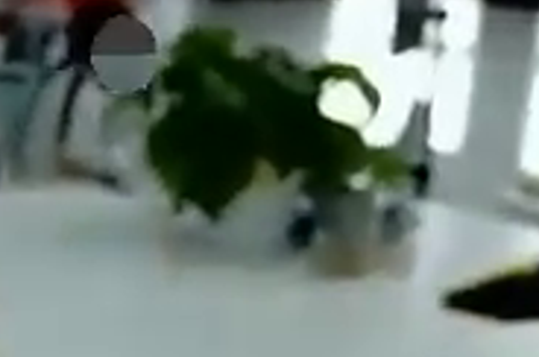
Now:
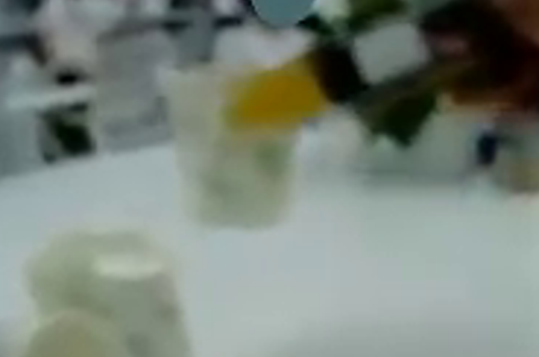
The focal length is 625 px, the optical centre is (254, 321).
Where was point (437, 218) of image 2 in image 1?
[240, 297]
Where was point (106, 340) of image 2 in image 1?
out of view
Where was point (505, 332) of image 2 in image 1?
out of view
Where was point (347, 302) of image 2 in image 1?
out of view
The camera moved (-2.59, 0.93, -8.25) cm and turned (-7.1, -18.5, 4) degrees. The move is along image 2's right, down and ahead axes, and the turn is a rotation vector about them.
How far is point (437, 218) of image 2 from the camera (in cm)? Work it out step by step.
Match in image 1: (240, 297)
Lens distortion: too large to triangulate
Depth by eye ≈ 70.8 cm
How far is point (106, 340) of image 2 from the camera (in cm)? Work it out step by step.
Match in image 1: out of view, so can't triangulate
Depth by eye ≈ 37.1 cm
